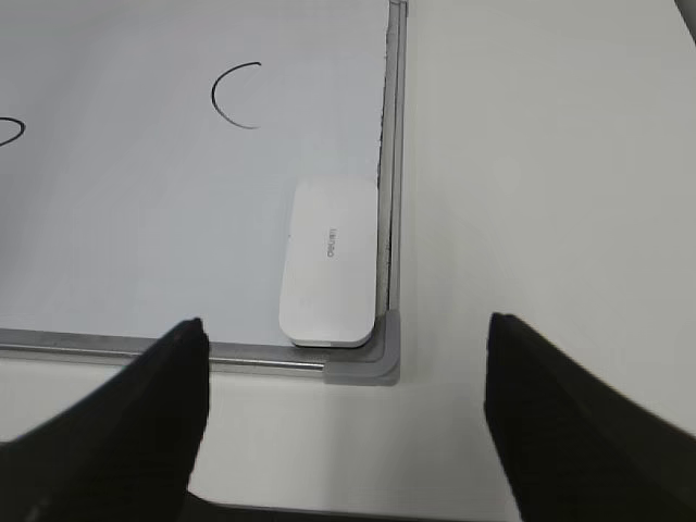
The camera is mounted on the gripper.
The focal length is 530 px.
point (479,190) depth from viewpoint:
0.426 metres
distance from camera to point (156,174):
0.440 metres
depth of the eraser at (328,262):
0.355 metres
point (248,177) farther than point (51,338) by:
0.076 metres
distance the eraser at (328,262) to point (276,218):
0.077 metres
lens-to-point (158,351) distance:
0.100 metres
